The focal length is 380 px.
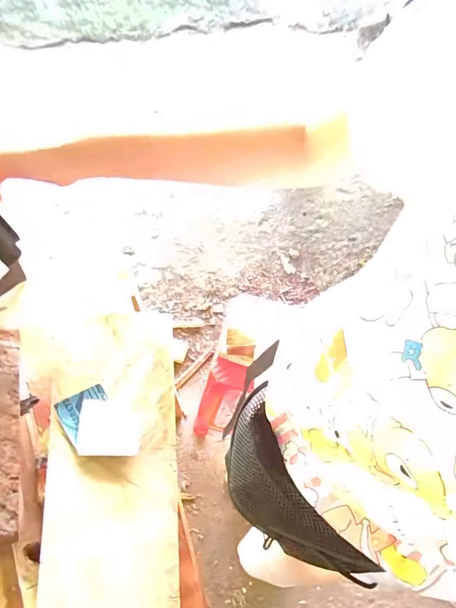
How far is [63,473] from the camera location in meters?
0.360

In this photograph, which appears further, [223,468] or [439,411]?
[223,468]

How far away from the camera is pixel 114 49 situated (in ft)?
6.413

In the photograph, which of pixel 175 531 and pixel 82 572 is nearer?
pixel 82 572

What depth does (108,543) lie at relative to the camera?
332mm

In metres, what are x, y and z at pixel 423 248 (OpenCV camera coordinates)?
(0.106, -0.025, 0.215)

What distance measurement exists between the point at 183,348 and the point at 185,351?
13mm

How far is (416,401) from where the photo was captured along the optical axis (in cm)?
20.6

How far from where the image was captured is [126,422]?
1.322 ft

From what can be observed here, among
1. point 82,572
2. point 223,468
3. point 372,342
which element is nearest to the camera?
point 372,342

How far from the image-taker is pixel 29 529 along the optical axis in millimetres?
352

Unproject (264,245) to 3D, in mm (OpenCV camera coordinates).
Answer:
(153, -201, 1631)

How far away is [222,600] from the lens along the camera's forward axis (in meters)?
0.999

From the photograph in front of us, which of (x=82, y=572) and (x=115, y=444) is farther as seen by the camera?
(x=115, y=444)

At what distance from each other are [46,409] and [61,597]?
205 mm

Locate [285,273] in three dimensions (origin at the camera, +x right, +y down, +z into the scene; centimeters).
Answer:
(23.5, -8.8, 159.0)

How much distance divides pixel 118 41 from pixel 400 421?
214.2cm

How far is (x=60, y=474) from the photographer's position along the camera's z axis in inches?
14.18

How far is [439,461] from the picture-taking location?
0.191 metres

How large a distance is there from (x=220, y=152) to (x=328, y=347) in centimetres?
22.3

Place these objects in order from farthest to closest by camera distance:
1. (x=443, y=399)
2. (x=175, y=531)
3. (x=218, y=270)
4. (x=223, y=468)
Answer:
(x=218, y=270) → (x=223, y=468) → (x=175, y=531) → (x=443, y=399)

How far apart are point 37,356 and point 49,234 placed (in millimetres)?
1141

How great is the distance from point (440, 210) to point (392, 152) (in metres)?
0.101
